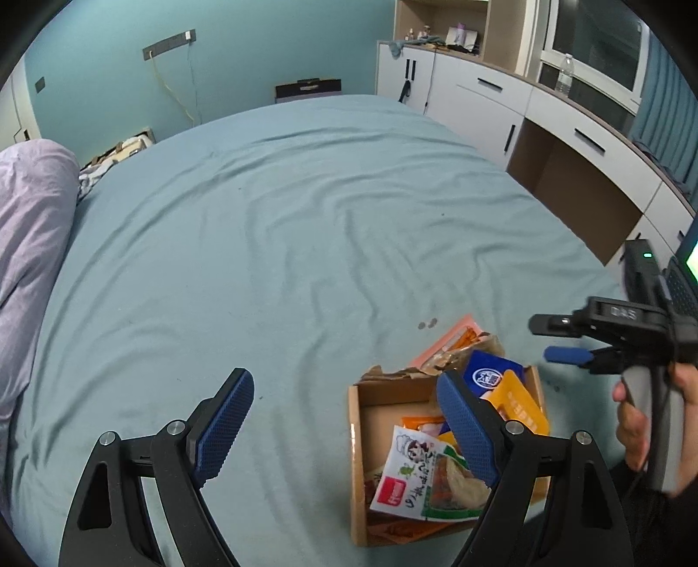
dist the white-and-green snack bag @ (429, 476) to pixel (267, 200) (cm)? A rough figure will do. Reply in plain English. Around 42 cm.
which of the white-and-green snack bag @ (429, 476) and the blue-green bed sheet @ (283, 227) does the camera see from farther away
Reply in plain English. My answer is the blue-green bed sheet.
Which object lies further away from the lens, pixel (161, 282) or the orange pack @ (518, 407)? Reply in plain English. Pixel (161, 282) is the more distant one.
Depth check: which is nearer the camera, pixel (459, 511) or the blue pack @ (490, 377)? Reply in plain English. Pixel (459, 511).
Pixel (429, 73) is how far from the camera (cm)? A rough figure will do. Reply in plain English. Looks like 103 cm.
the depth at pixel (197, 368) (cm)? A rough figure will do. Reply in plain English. Somewhere near 25 cm.
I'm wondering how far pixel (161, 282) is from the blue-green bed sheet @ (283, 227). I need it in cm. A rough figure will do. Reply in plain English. Estimated: 19 cm.
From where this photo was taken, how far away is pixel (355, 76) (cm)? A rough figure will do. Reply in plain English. Estimated at 135 cm.
